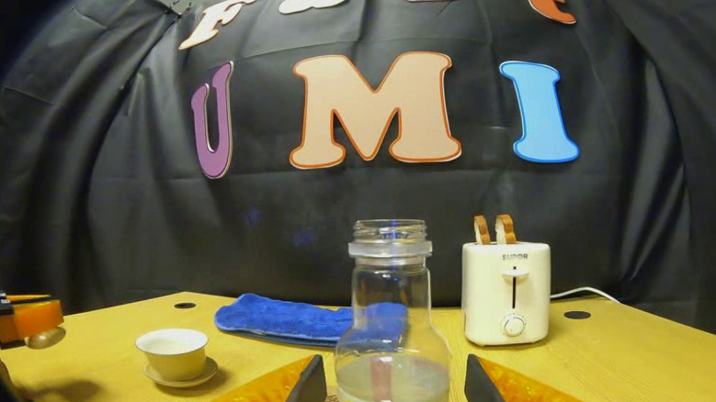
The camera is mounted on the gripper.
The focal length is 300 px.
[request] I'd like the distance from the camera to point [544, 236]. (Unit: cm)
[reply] About 53.5 cm.
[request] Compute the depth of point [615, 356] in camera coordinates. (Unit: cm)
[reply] About 22.0 cm.
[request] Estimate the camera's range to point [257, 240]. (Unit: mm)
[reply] About 679 mm.
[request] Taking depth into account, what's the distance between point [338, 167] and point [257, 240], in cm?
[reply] About 27.9 cm.
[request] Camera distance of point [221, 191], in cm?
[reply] About 70.7 cm.
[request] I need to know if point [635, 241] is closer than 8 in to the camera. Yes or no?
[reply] No.
